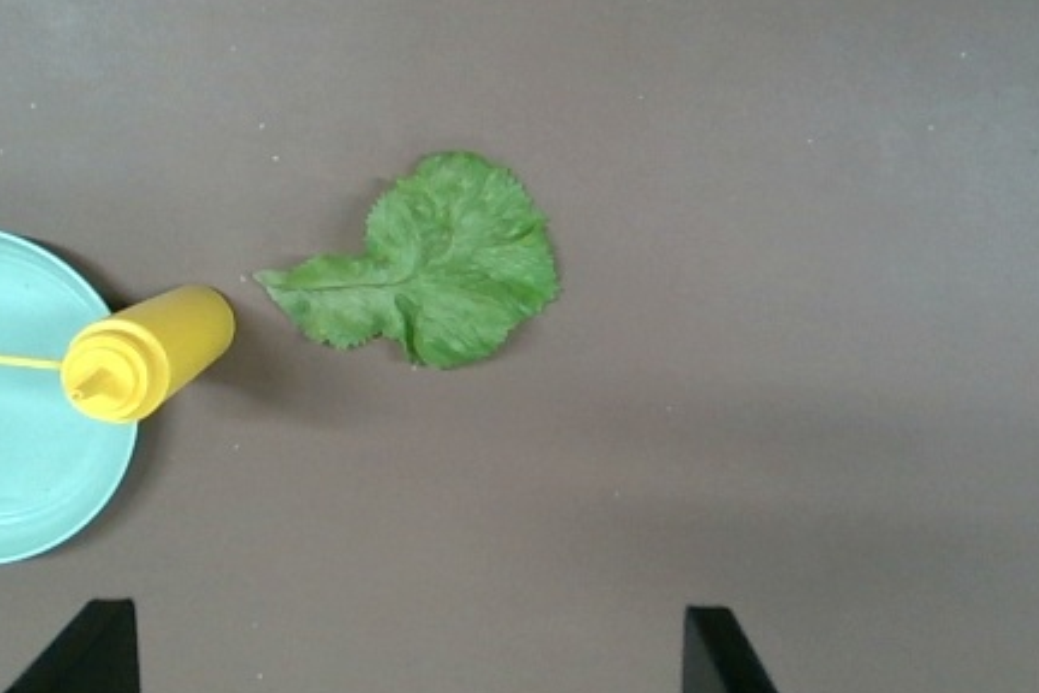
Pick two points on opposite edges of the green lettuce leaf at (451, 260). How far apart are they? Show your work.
True size ~ 14.5 cm
Edge pixels: (330, 343), (532, 205)
Size in the image = sqrt((532 - 330)**2 + (343 - 205)**2) = 245 px
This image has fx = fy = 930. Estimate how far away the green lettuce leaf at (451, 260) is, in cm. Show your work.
Distance from the camera = focal length * true size / size in the image = 930 * 14.5 / 245 = 55.0 cm
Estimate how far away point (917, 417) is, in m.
0.569
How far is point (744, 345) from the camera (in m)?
0.562
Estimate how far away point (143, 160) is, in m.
0.544
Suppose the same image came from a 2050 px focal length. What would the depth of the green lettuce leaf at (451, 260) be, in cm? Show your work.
Distance from the camera = focal length * true size / size in the image = 2050 * 14.5 / 245 = 121.3 cm
